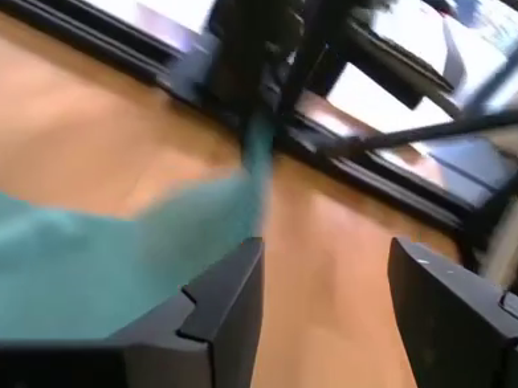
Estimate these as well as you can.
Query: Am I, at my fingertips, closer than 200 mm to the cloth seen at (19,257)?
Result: no
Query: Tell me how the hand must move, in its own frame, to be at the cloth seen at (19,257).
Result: 193 mm left, 88 mm down, 159 mm forward
